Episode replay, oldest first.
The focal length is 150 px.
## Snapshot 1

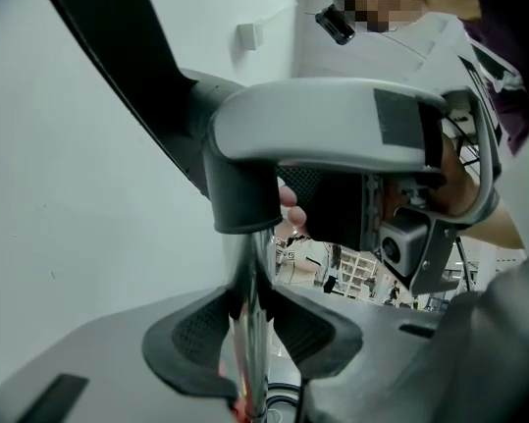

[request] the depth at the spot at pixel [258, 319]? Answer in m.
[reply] Around 0.066 meters
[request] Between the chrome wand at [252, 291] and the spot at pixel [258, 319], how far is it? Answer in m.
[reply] Around 0.020 meters
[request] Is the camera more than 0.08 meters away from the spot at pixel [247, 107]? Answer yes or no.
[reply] No
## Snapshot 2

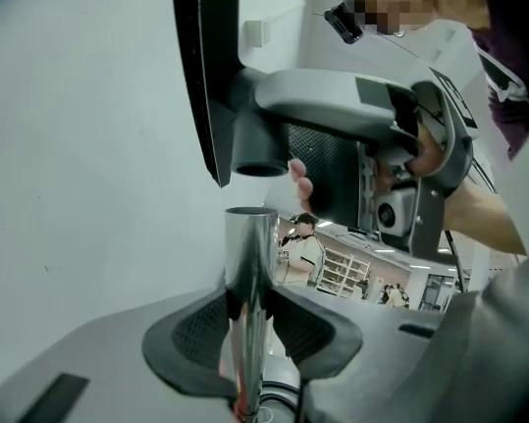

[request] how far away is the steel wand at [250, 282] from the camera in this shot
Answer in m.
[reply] Around 0.064 meters
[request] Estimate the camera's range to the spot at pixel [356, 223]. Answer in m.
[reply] Around 0.139 meters
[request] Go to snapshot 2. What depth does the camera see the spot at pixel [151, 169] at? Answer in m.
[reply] Around 0.220 meters
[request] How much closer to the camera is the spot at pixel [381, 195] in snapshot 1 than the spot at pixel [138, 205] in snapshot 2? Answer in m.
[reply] 0.096 meters
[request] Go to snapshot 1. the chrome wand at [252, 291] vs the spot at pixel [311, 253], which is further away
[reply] The spot at pixel [311, 253]
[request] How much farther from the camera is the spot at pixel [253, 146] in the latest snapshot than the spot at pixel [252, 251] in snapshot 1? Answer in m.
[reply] 0.029 meters
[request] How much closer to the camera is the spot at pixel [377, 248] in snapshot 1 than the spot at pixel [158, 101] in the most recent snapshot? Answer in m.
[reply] 0.048 meters
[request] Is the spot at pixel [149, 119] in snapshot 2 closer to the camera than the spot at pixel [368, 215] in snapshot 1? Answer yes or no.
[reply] No
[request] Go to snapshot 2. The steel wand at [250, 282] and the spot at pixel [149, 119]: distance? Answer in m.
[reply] Around 0.273 meters
